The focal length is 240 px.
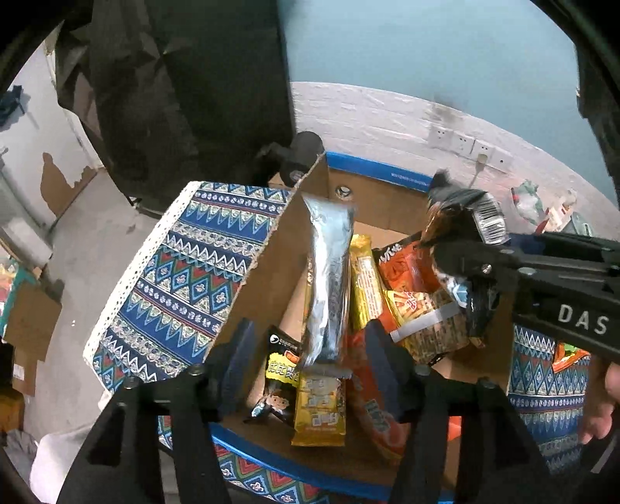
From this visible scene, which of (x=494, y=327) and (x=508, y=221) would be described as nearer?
(x=494, y=327)

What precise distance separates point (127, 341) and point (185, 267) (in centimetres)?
14.9

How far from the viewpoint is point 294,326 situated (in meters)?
0.272

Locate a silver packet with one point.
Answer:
(327, 279)

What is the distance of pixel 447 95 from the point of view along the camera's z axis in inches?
20.48

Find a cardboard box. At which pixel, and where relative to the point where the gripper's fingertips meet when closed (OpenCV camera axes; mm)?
[267, 263], offset (-36, -32, 79)

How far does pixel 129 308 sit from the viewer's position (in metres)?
0.290

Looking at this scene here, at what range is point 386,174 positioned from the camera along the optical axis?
0.253m

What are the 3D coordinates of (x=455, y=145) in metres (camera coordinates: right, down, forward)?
(0.520, -0.407, 0.650)

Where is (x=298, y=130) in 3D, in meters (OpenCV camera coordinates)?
(-0.040, -0.524, 0.849)

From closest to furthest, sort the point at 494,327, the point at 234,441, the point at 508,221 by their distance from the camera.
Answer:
the point at 234,441 → the point at 494,327 → the point at 508,221

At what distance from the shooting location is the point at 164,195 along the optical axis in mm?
630

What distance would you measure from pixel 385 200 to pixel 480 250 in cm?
21.1

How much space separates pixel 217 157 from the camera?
545mm

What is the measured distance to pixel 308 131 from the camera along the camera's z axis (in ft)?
2.714

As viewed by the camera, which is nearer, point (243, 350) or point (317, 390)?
point (243, 350)

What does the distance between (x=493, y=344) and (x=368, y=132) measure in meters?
0.812

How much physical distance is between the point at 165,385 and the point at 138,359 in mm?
258

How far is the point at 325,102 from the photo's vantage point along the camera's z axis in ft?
2.335
